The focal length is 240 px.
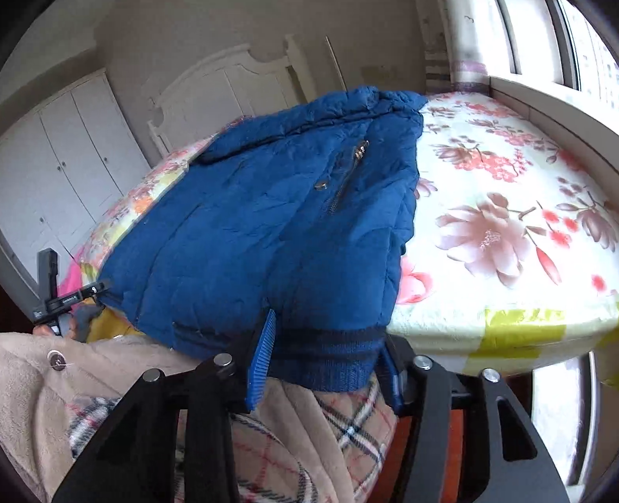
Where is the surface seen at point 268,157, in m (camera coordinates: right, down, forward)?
(-0.059, -0.134, 0.324)

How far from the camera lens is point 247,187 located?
0.261 meters

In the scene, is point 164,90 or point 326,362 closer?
point 326,362

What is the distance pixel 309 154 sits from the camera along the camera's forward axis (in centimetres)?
27.6

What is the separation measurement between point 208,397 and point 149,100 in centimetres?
234.1

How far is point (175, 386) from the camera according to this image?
6.3 centimetres

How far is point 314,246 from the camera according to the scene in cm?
13.2

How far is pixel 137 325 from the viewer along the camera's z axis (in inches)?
7.36

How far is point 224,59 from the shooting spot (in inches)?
41.42

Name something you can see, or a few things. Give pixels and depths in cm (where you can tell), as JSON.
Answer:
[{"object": "floral bedsheet", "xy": [505, 216], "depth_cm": 13.3}, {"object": "white headboard", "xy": [231, 86], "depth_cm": 119.3}, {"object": "beige fleece garment", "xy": [31, 384]}]

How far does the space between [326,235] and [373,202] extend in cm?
3.8

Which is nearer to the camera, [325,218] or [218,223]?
[325,218]

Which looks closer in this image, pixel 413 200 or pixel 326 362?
pixel 326 362

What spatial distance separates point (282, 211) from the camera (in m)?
0.198

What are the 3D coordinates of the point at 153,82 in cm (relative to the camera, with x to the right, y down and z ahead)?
(-126.9, -138.0, 128.5)

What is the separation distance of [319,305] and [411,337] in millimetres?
57

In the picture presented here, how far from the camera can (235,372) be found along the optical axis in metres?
0.071

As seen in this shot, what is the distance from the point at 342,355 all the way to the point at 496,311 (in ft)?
0.285
